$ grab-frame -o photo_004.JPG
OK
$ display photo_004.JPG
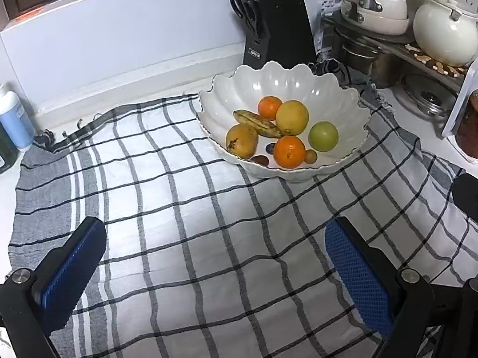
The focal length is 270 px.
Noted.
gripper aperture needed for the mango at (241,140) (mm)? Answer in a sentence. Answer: The width of the mango at (241,140) is 50 mm.
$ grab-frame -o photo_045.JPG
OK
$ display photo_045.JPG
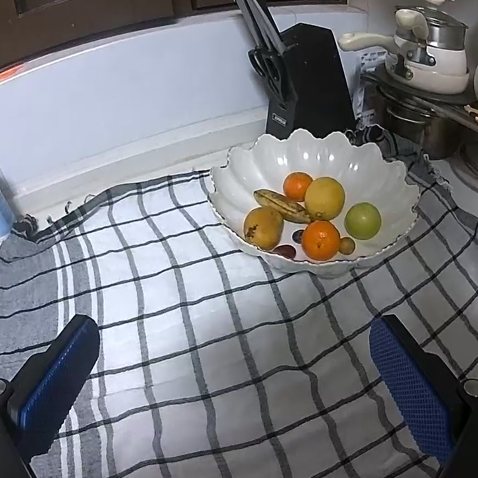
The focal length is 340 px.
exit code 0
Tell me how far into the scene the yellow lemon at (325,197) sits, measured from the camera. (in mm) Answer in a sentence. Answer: The range from the camera to the yellow lemon at (325,197) is 436 mm.
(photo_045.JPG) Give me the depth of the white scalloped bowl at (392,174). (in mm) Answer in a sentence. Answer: The range from the camera to the white scalloped bowl at (392,174) is 457 mm.
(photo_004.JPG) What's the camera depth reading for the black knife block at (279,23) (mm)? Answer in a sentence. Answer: The distance between the lens and the black knife block at (279,23) is 497 mm.
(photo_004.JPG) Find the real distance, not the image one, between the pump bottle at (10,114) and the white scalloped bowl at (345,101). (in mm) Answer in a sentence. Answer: Going straight from the pump bottle at (10,114) to the white scalloped bowl at (345,101) covers 641 mm.
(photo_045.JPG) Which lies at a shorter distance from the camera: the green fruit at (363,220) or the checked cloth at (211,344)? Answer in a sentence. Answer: Of the green fruit at (363,220) and the checked cloth at (211,344), the lower depth value goes to the checked cloth.
